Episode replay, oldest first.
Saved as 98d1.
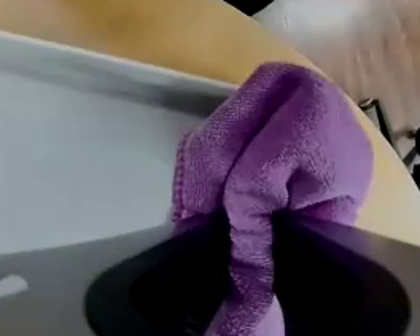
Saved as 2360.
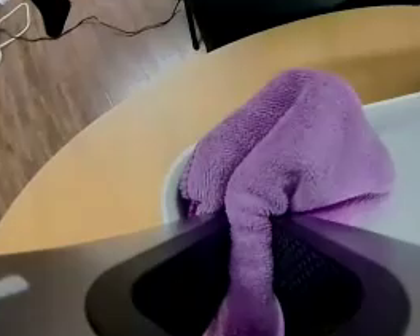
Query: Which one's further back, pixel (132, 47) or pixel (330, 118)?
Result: pixel (132, 47)
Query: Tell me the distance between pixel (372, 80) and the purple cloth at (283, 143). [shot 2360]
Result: ~89 mm
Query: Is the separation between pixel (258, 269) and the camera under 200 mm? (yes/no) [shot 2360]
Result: yes
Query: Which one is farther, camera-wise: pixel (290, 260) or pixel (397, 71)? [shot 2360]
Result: pixel (397, 71)
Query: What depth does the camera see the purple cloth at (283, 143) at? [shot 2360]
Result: ~100 mm
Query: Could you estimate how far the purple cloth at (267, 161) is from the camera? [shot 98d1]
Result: ~95 mm
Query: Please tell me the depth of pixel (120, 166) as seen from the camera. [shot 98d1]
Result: ~115 mm
